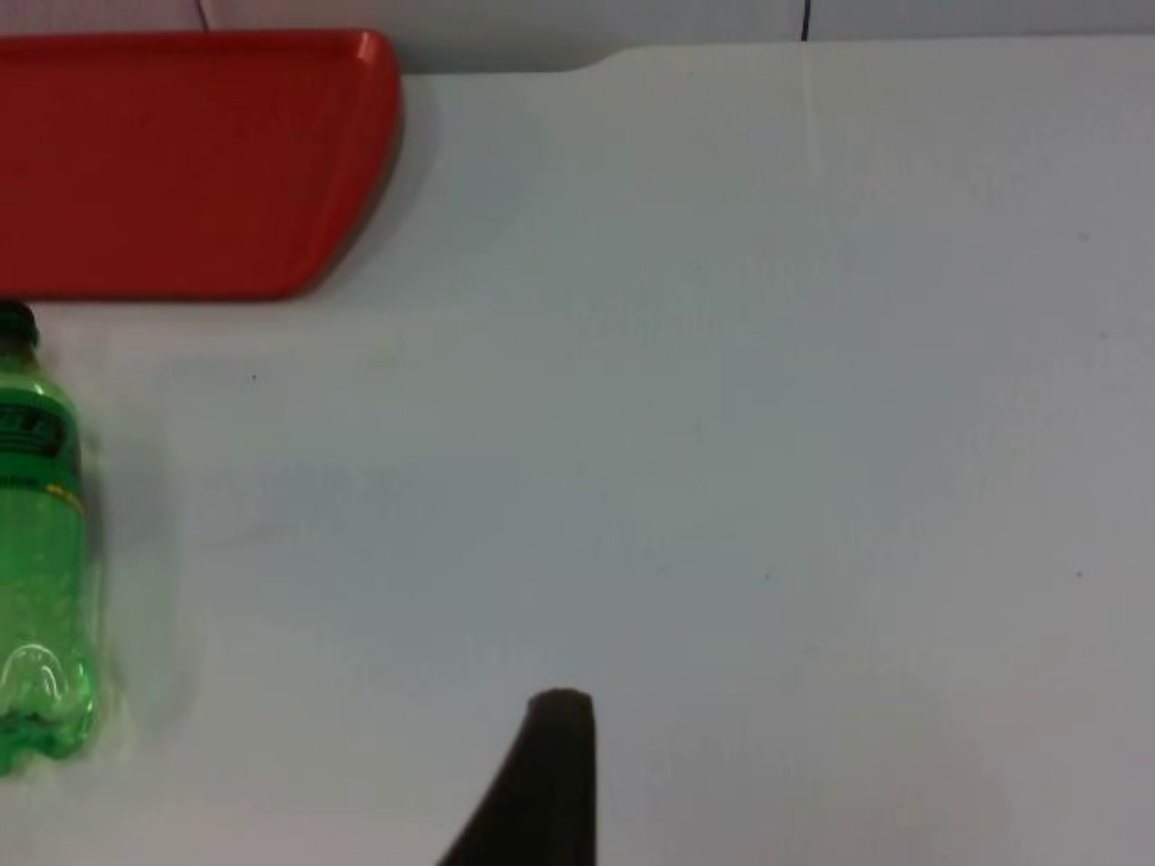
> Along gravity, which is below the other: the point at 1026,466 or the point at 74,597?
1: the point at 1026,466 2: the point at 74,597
1
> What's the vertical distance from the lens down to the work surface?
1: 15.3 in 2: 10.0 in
1
